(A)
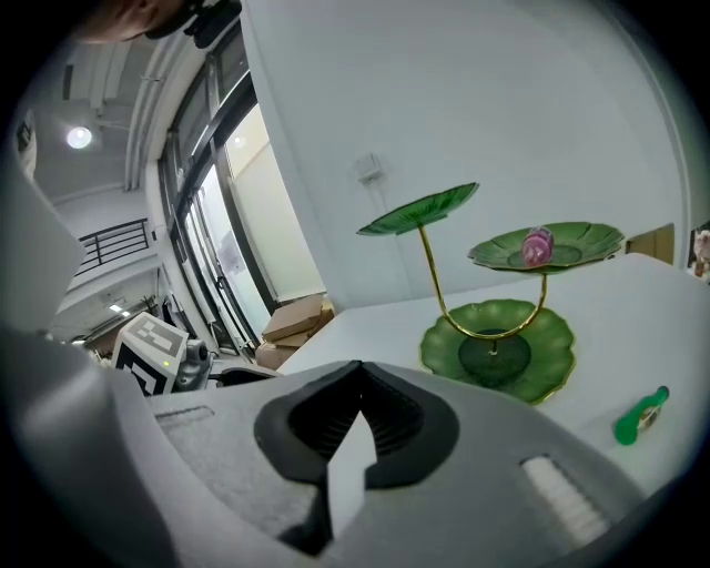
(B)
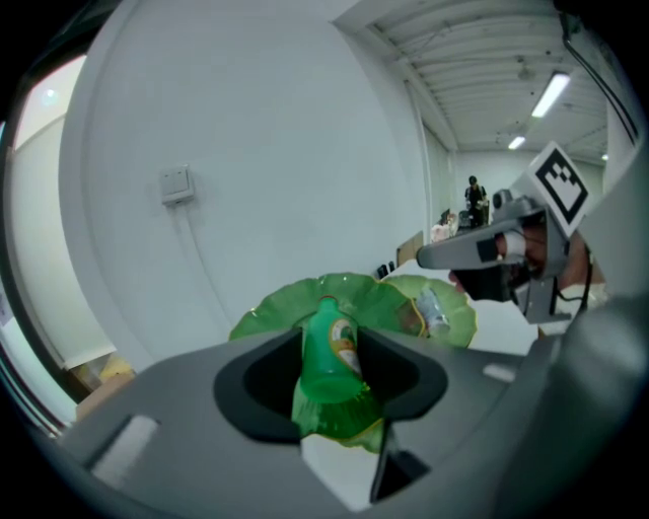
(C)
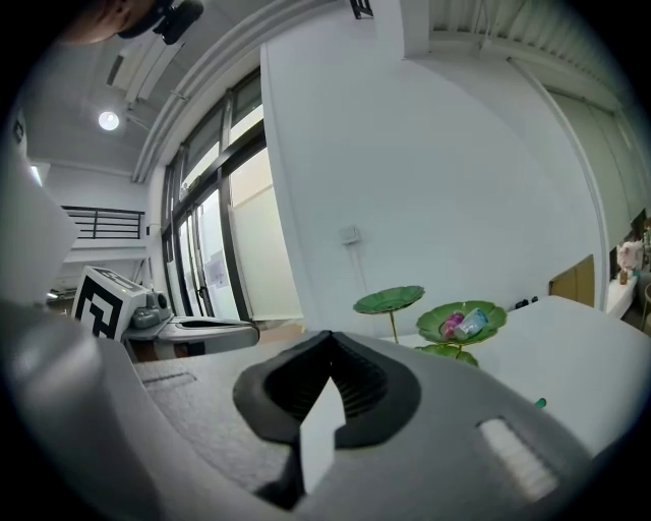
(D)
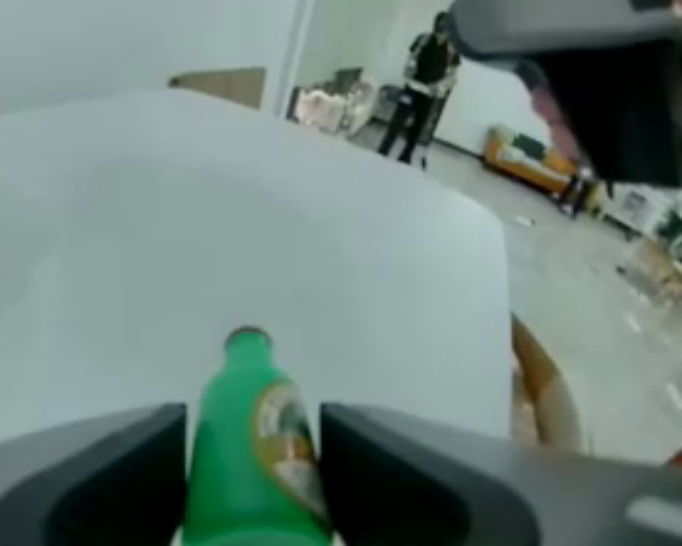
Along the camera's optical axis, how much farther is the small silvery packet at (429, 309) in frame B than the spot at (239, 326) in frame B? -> Approx. 0.053 meters
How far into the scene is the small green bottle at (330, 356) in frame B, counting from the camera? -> Approx. 0.078 meters
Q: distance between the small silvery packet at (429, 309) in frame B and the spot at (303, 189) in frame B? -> Approx. 0.512 meters
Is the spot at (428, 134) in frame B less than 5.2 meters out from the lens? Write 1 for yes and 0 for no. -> 1
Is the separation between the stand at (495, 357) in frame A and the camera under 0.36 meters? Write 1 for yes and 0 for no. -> 1
